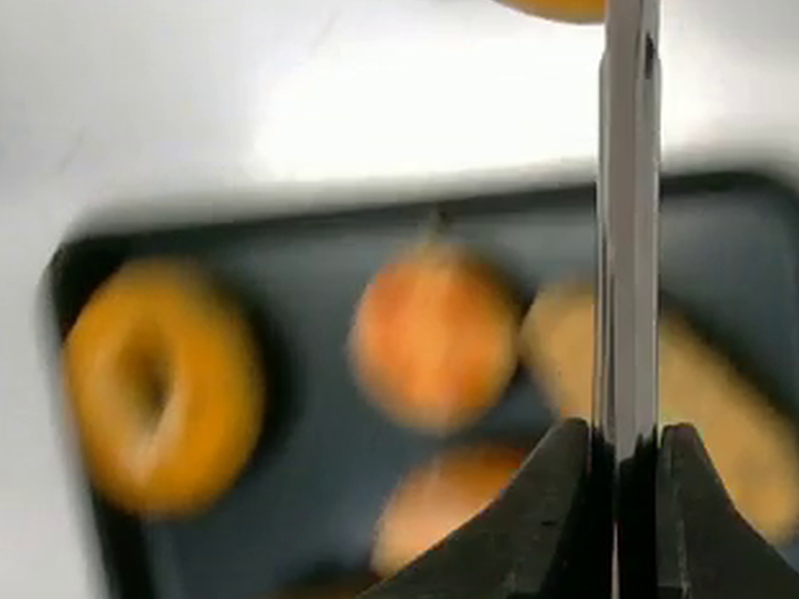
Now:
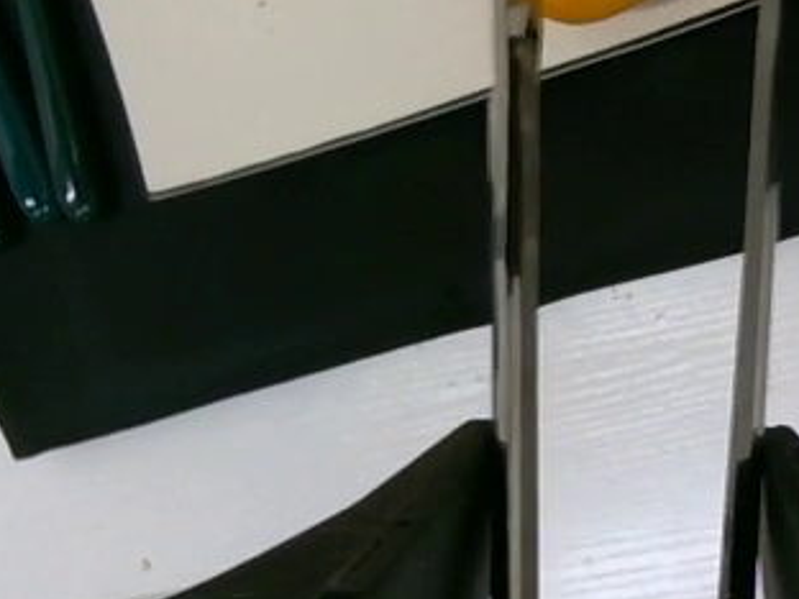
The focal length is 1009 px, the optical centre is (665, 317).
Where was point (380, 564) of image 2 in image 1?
on the gripper
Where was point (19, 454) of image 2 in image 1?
out of view
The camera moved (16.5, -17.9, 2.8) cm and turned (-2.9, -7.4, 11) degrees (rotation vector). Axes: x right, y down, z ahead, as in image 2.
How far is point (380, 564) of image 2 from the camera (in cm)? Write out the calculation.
Match in image 1: it moves with the camera, so can't triangulate
Depth ≈ 9.2 cm
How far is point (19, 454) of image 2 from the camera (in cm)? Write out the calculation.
Match in image 1: out of view, so can't triangulate
Depth ≈ 36.5 cm
